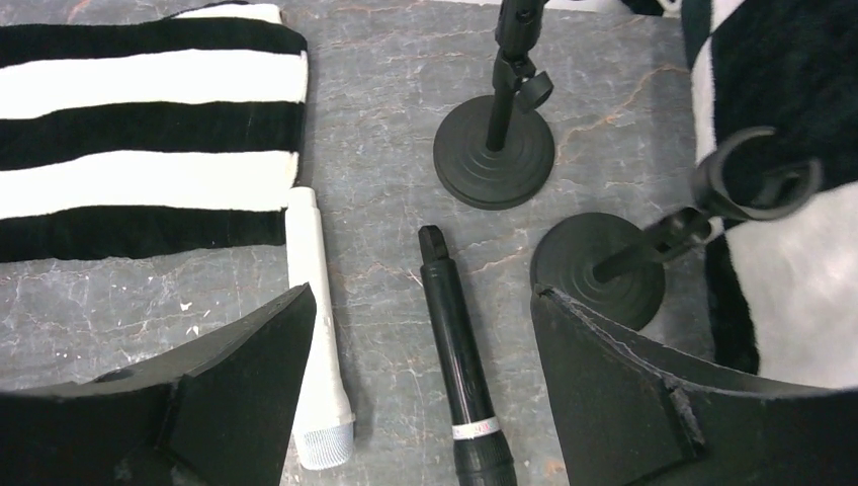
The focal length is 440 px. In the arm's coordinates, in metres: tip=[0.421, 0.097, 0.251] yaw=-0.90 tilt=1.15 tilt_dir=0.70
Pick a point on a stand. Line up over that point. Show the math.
Stand: at (493, 151)
Where the gripper would land: (441, 333)
Error right in the picture ≈ 0.047 m
Error up in the picture ≈ 0.159 m
Picture right, in the arm's axes = (cos(yaw), sin(yaw)) = (cos(-0.90), sin(-0.90)) = (0.622, -0.783)
Picture up, in the arm's axes = (-sin(yaw), cos(yaw)) = (0.783, 0.622)
Move = error right × picture right + error up × picture up = 0.047 × (0.622, -0.783) + 0.159 × (0.783, 0.622) = (0.154, 0.062) m
New position = tip + move = (0.421, 0.097) + (0.154, 0.062) = (0.575, 0.159) m
Length of the move = √(0.154² + 0.062²) = 0.166 m
Already lined up (within 0.02 m)? 0.166 ≥ 0.02, so no
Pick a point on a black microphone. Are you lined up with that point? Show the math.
Black microphone: at (481, 448)
Where the gripper would land: (441, 333)
Error right in the picture ≈ 0.028 m
Error up in the picture ≈ -0.084 m
Picture right, in the arm's axes = (cos(yaw), sin(yaw)) = (cos(-0.90), sin(-0.90)) = (0.622, -0.783)
Picture up, in the arm's axes = (-sin(yaw), cos(yaw)) = (0.783, 0.622)
Move = error right × picture right + error up × picture up = 0.028 × (0.622, -0.783) + (-0.084) × (0.783, 0.622) = (-0.048, -0.074) m
New position = tip + move = (0.421, 0.097) + (-0.048, -0.074) = (0.373, 0.023) m
Length of the move = √((-0.048)² + (-0.074)²) = 0.088 m
Lined up (within 0.02 m)? 0.088 ≥ 0.02, so no
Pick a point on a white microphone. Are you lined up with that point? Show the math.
White microphone: at (323, 429)
Where the gripper would land: (441, 333)
Error right in the picture ≈ -0.088 m
Error up in the picture ≈ -0.072 m
Picture right, in the arm's axes = (cos(yaw), sin(yaw)) = (cos(-0.90), sin(-0.90)) = (0.622, -0.783)
Picture up, in the arm's axes = (-sin(yaw), cos(yaw)) = (0.783, 0.622)
Move = error right × picture right + error up × picture up = -0.088 × (0.622, -0.783) + (-0.072) × (0.783, 0.622) = (-0.111, 0.024) m
New position = tip + move = (0.421, 0.097) + (-0.111, 0.024) = (0.310, 0.121) m
Length of the move = √((-0.111)² + 0.024²) = 0.114 m
Lined up (within 0.02 m)? 0.114 ≥ 0.02, so no
